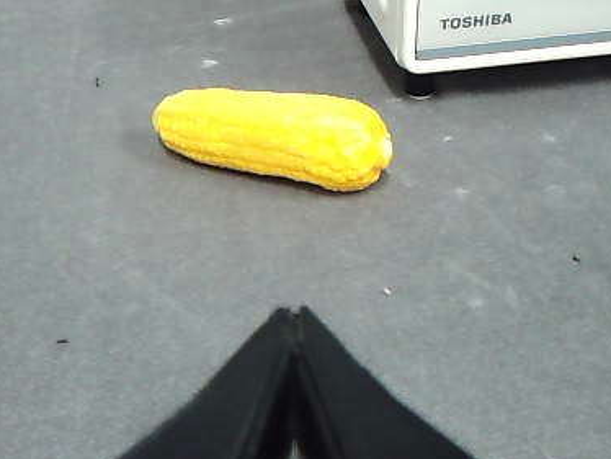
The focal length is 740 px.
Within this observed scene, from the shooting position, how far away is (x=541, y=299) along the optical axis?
1.003ft

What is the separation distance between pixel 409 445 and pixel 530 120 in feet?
1.202

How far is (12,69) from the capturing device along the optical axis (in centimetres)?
50.7

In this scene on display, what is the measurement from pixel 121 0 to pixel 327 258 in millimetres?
384

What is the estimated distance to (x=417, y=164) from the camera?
1.280 feet

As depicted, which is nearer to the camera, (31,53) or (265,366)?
(265,366)

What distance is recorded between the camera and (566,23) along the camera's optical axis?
0.419m

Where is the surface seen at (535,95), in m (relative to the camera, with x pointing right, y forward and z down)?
(0.138, 0.445, -0.081)

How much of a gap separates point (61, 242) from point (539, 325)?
0.215 meters

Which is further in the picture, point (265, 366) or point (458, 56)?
point (458, 56)

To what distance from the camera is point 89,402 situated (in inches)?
10.69

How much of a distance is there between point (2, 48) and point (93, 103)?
0.425 ft

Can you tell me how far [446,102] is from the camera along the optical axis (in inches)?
17.50

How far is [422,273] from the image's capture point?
0.321m

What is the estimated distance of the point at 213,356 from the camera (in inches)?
11.32

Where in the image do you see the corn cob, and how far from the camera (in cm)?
(272, 138), 36.0 cm

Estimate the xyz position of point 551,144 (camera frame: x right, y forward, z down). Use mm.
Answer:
(132, 400, -46)

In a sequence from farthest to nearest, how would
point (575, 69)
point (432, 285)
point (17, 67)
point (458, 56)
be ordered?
point (17, 67) → point (575, 69) → point (458, 56) → point (432, 285)
